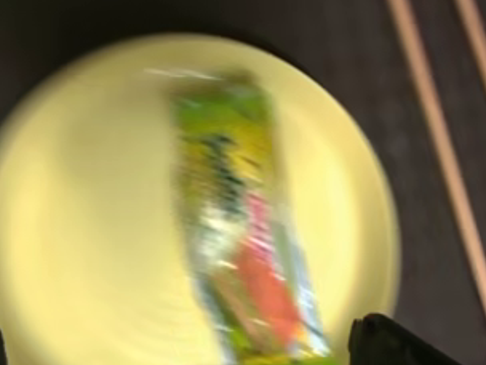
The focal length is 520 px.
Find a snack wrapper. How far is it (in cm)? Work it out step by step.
Location: (245, 256)
Edge pixels: (188, 248), (289, 222)
Apparent size = sqrt((289 - 188)^2 + (248 - 222)^2) = 104 px
True size ≈ 4.8 cm
Distance from the camera = focal length * true size / apparent size = 520 * 4.8 / 104 = 24.0 cm
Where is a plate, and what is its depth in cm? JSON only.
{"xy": [79, 277], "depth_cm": 23.4}
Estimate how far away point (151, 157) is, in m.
0.241
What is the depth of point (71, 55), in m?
0.244
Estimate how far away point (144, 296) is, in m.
0.236
